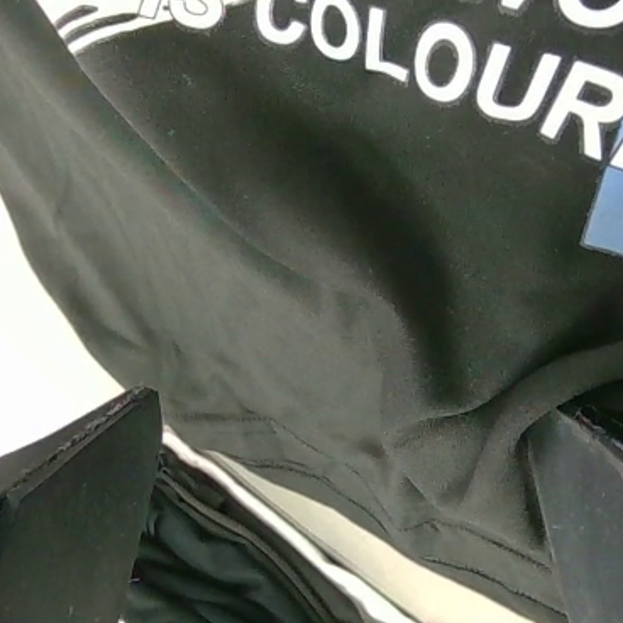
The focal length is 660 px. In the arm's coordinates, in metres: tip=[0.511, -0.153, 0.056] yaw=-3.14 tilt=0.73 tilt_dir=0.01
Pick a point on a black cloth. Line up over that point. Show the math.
Black cloth: pixel (220, 596)
Where the gripper would land: (382, 363)
Error right in the image ~ -0.064 m
Error up in the image ~ -0.222 m
Image right, in the arm's axes = (cos(yaw), sin(yaw)) = (cos(-3.14), sin(-3.14)) = (-1.000, -0.002)
Image up, in the arm's axes = (-sin(yaw), cos(yaw)) = (0.002, -1.000)
Move = error right * image right + error up * image up = -0.064 * (-1.000, -0.002) + (-0.222) * (0.002, -1.000) = (0.064, 0.222) m
Target = tip + move = (0.511, -0.153) + (0.064, 0.222) = (0.575, 0.069) m
Length of the move = sqrt(0.064**2 + 0.222**2) = 0.231 m
Lined up to begin with (within 0.02 m)? 0.231 >= 0.02, so no
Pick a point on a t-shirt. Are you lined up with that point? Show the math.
T-shirt: pixel (386, 185)
Where the gripper would land: (382, 363)
Error right in the image ~ -0.007 m
Error up in the image ~ 0.046 m
Image right, in the arm's axes = (cos(yaw), sin(yaw)) = (cos(-3.14), sin(-3.14)) = (-1.000, -0.002)
Image up, in the arm's axes = (-sin(yaw), cos(yaw)) = (0.002, -1.000)
Move = error right * image right + error up * image up = -0.007 * (-1.000, -0.002) + 0.046 * (0.002, -1.000) = (0.007, -0.046) m
Target = tip + move = (0.511, -0.153) + (0.007, -0.046) = (0.518, -0.199) m
Length of the move = sqrt(0.007**2 + (-0.046)**2) = 0.047 m
Lined up (within 0.02 m)? 0.047 >= 0.02, so no
